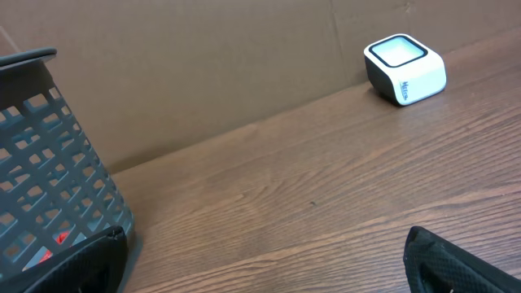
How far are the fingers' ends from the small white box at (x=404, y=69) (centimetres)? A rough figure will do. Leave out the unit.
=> 44
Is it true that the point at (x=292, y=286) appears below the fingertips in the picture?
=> yes
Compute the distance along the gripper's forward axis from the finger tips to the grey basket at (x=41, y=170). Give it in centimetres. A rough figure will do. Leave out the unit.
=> 15
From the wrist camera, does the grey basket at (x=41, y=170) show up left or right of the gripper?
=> left
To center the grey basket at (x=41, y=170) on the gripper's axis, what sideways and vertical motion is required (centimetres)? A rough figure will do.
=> left by 21, down by 6
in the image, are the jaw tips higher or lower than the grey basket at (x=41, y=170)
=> lower
